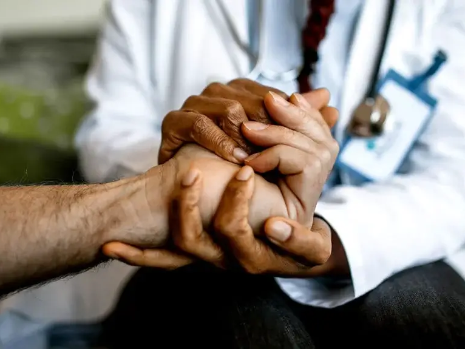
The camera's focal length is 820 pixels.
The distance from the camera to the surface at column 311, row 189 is 555 mm.
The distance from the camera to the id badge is 711 mm.
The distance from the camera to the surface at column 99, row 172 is 737 mm.
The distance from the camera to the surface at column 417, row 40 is 717 mm.
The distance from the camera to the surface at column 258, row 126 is 558 mm.
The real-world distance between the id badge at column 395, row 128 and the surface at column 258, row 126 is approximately 196 mm.
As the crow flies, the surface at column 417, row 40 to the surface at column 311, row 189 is 233 mm.
